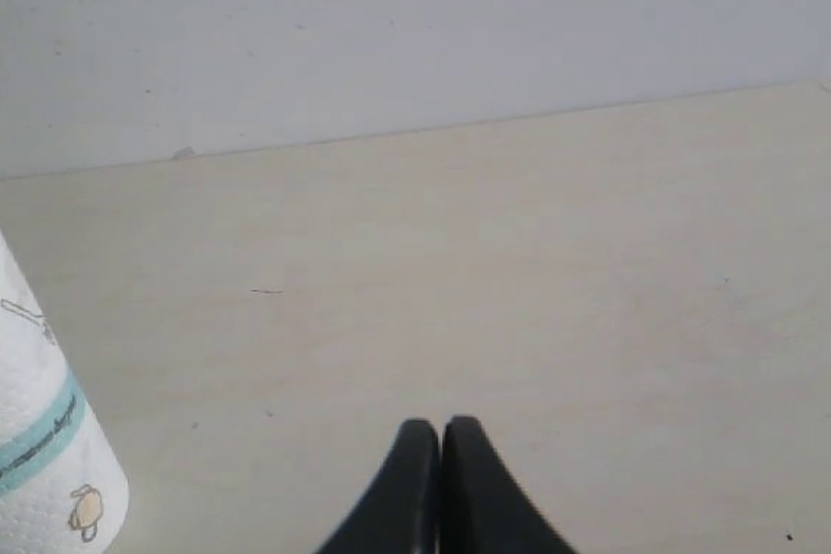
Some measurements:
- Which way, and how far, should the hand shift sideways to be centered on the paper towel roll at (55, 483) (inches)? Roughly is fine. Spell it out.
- left: six inches
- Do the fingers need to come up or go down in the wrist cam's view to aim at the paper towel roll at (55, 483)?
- down
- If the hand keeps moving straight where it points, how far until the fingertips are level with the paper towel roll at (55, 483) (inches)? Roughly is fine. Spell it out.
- six inches
